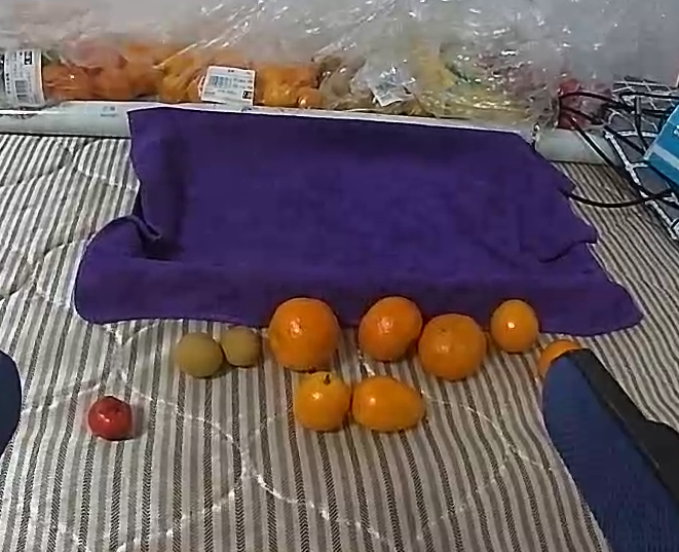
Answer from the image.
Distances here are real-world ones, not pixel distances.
If I drew a straight line from point <17, 252> to point <194, 142>, how long would it be? No need to be exact. Answer: 0.18 m.
Is the distance from the camera to point <17, 252> smaller than the distance from the camera to point <460, 56>? Reply YES or NO. Answer: YES.
Tell me the distance from the viewpoint to point <675, 115>. No need to be exact. Answer: 0.53 m.
Measured from the camera, is point <477, 471> farther than point <57, 105>? Reply YES or NO. Answer: NO.
For this image, determine the depth of point <194, 142>. No need to be exact. Answer: 0.52 m.
Depth of point <22, 58> from the viewer? No need to be exact. Answer: 0.48 m.
What's the length of the vector from point <460, 56> to point <57, 105>? No need to be exact. Answer: 0.40 m.
